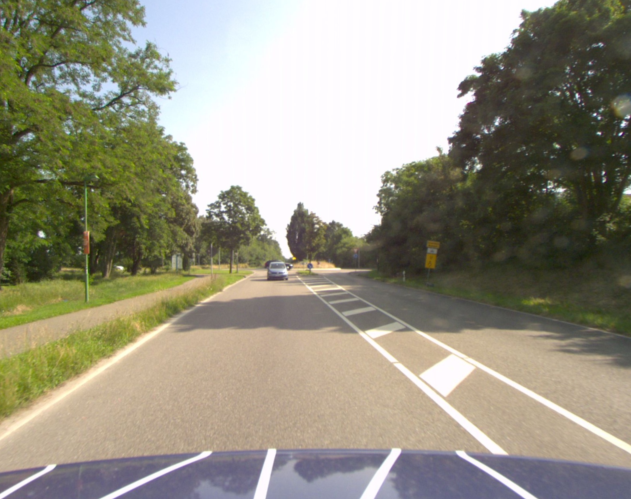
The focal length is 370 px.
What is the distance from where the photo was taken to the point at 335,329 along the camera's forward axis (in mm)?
8897

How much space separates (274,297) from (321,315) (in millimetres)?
6112

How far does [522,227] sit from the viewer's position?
2367cm

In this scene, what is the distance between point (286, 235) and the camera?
68080 millimetres

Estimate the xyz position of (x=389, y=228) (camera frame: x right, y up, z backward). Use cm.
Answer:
(765, 223, -4098)

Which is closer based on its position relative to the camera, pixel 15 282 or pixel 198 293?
pixel 198 293

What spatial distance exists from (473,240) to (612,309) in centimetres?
1445

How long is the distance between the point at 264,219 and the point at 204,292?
89.5ft

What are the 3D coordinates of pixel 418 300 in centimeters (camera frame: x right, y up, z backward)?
(424, -219, -1614)

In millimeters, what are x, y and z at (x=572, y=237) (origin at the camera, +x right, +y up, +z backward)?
(10818, 456, -17272)

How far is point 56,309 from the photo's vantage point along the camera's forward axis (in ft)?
40.5

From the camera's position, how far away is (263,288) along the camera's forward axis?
74.6 feet

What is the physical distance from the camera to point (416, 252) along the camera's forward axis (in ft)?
115

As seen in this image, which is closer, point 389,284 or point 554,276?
point 554,276

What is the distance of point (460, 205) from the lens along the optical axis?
28519mm

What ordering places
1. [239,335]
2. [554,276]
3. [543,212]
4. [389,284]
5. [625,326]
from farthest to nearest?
[389,284] → [543,212] → [554,276] → [625,326] → [239,335]

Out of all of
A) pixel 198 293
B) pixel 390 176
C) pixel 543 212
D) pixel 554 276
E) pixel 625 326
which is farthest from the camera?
pixel 390 176

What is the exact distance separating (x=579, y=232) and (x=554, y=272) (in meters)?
2.03

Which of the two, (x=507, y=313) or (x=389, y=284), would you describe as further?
(x=389, y=284)

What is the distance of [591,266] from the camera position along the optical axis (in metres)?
16.9

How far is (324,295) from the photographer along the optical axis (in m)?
17.4

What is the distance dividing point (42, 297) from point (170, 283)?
1415 centimetres

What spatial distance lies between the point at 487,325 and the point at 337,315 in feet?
13.0
